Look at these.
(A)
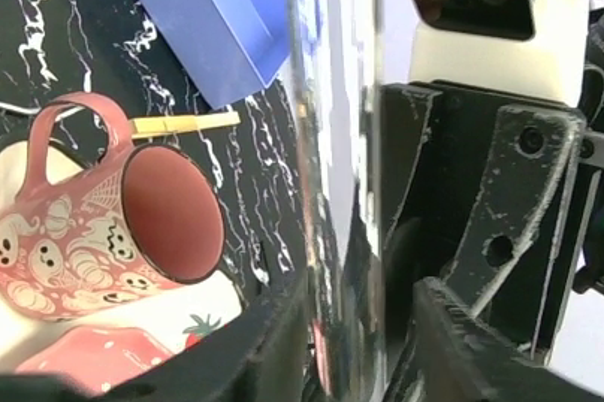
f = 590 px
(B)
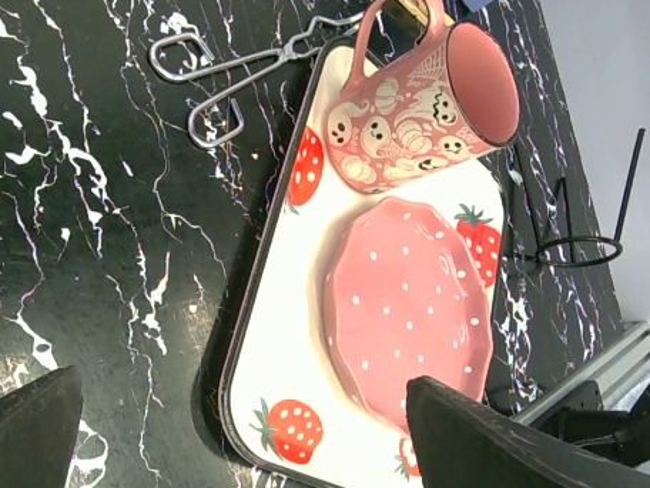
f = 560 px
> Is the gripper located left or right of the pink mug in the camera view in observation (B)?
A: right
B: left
B
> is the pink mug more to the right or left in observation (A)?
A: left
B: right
A
